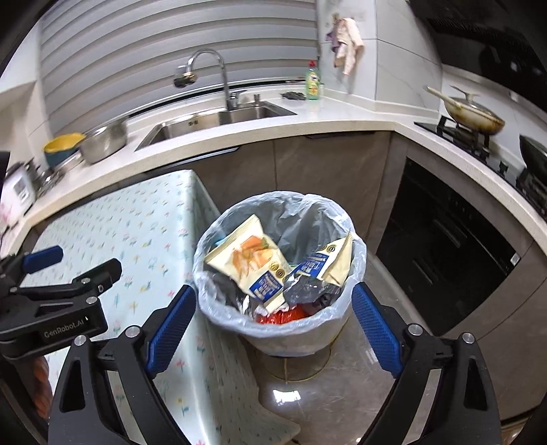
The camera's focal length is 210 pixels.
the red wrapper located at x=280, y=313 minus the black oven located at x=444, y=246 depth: -11.1 inches
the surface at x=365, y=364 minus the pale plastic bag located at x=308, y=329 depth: 20.4 inches
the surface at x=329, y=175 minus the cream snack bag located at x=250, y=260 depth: 16.9 inches
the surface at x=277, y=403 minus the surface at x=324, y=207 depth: 12.3 inches
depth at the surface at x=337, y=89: 36.4 inches
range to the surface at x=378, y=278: 41.6 inches
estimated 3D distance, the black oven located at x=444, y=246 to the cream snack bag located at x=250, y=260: 29.1 inches
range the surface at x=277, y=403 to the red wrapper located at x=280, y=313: 26.2 inches
